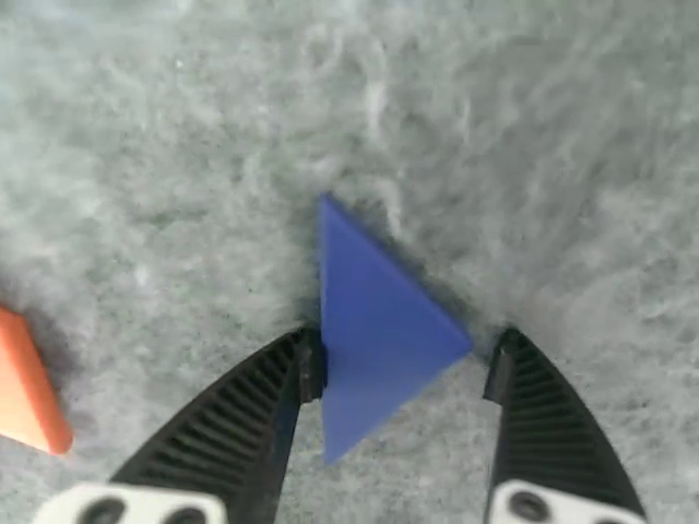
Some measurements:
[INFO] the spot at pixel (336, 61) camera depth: 4 in
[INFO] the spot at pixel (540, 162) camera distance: 4 in
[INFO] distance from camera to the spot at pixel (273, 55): 4 in
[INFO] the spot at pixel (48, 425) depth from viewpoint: 5 in
